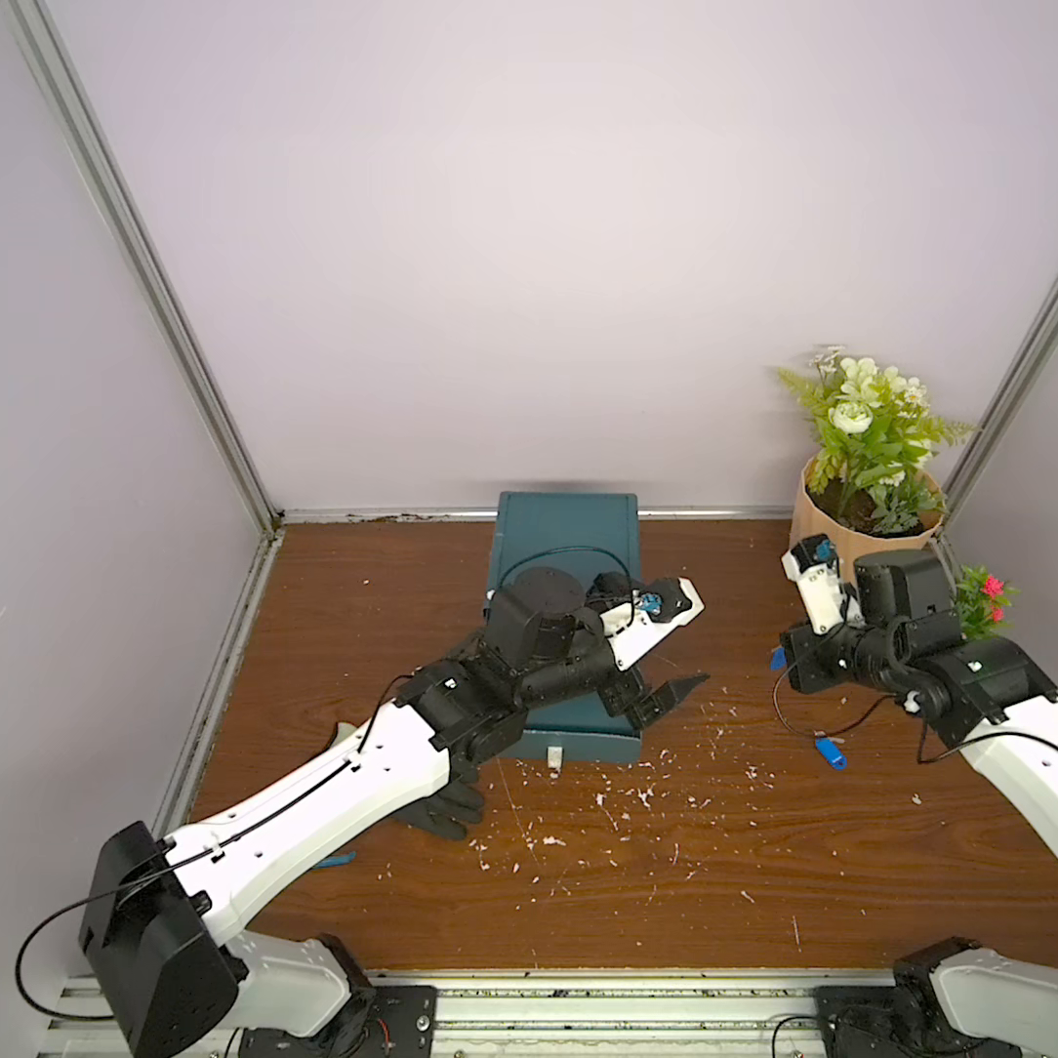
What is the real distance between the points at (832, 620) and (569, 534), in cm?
35.0
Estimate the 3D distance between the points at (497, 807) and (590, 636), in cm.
38.7
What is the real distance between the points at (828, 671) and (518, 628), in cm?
33.0
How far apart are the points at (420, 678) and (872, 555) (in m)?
0.398
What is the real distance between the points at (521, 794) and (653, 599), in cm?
45.8
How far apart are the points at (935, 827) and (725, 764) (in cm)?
26.3
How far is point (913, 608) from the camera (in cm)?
55.7
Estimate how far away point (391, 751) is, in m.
0.499
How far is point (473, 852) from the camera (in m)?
0.870
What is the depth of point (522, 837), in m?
0.883
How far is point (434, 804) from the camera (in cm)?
88.7
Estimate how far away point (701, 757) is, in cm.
94.8
